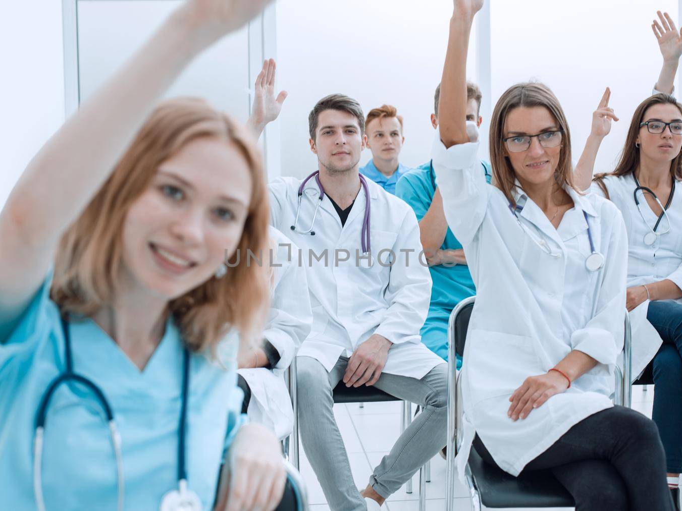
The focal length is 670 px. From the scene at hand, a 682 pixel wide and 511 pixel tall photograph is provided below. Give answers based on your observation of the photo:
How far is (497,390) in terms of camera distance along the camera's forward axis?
1519 mm

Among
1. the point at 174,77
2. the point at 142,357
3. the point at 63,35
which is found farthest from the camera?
the point at 63,35

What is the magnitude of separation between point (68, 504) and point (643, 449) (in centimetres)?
108

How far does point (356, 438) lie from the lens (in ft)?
9.24

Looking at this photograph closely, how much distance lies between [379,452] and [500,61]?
9.50 feet

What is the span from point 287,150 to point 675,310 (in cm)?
274

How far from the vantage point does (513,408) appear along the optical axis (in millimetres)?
1471

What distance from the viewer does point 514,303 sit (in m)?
1.59

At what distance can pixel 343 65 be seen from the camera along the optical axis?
13.9 feet

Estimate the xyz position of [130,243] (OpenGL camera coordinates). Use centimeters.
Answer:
(-22, 1, -69)

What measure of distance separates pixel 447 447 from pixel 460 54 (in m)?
0.91

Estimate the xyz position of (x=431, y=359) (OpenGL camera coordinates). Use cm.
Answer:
(28, -32, -207)

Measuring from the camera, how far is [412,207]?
2626 millimetres

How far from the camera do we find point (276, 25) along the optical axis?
166 inches

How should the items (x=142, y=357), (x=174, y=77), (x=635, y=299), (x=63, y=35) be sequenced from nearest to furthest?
1. (x=174, y=77)
2. (x=142, y=357)
3. (x=635, y=299)
4. (x=63, y=35)

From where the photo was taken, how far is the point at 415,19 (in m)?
4.27

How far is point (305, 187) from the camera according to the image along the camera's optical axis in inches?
95.9

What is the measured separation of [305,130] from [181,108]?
3562mm

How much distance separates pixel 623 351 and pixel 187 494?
132 centimetres

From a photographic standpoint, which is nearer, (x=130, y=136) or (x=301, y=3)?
(x=130, y=136)

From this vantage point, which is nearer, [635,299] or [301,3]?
[635,299]

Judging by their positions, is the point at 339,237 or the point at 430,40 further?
the point at 430,40

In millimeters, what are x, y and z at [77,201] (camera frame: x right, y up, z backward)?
(-225, 46, -570)
